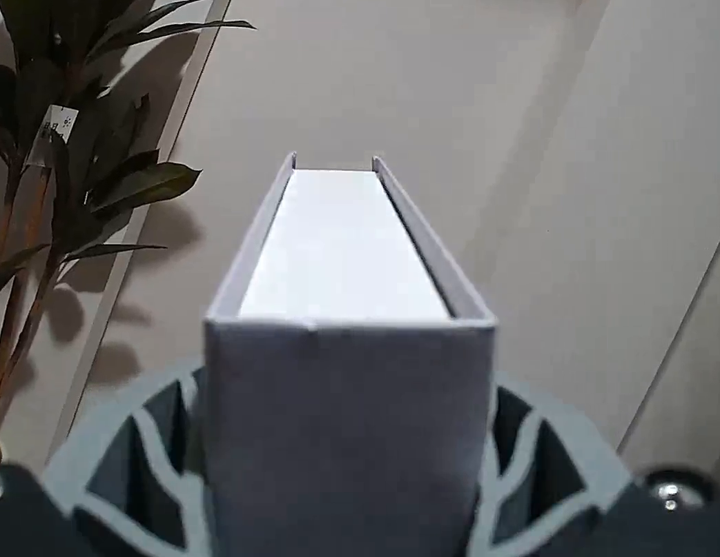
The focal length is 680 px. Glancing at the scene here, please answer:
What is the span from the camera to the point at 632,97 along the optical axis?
4.757 ft

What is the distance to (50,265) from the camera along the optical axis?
1.41m

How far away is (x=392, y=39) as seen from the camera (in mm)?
1558

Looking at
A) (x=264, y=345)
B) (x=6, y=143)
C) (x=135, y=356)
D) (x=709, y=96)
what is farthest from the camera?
(x=135, y=356)

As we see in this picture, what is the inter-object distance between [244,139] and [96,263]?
0.45 meters

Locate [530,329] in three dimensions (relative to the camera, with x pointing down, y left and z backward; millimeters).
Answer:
(125, -399, -1598)

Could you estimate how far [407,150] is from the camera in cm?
163.7

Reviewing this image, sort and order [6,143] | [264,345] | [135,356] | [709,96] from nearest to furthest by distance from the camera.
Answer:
1. [264,345]
2. [6,143]
3. [709,96]
4. [135,356]

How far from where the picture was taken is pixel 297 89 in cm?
158.1

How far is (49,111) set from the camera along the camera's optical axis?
1.19 meters

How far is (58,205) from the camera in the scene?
4.318ft

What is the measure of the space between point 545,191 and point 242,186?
0.73 meters

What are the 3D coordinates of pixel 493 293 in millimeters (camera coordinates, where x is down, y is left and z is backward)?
(41, -309, -1565)

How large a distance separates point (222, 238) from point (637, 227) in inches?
39.36

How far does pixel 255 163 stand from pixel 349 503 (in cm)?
159.4

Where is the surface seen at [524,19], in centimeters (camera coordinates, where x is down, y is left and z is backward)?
(-62.2, -40.6, -156.1)

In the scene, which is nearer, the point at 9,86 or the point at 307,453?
the point at 307,453

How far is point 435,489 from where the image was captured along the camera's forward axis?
8.5cm

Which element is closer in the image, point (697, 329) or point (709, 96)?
point (709, 96)

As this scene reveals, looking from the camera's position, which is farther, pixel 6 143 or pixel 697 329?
pixel 697 329

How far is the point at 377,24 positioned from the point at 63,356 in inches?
42.27

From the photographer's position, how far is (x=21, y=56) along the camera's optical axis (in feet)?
3.82

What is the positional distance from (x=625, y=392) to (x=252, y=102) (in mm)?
1156
